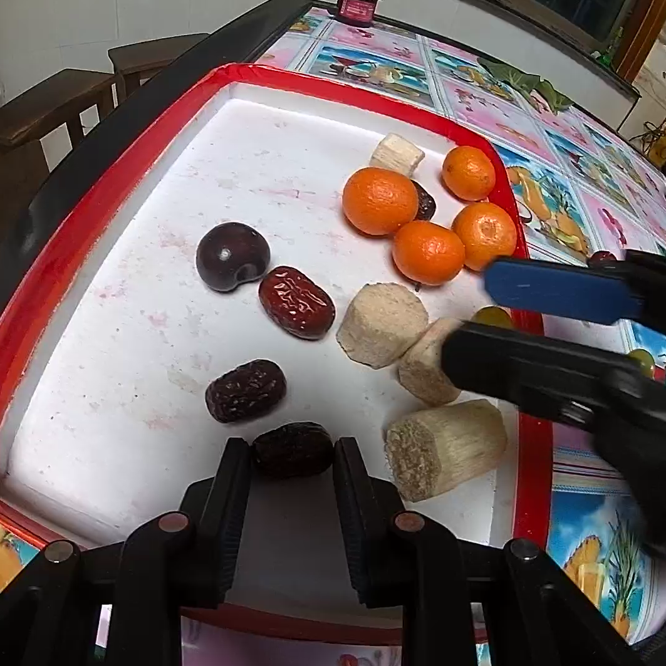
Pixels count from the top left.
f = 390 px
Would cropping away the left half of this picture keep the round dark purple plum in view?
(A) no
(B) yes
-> (A) no
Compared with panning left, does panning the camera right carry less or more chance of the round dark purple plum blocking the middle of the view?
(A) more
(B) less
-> (B) less
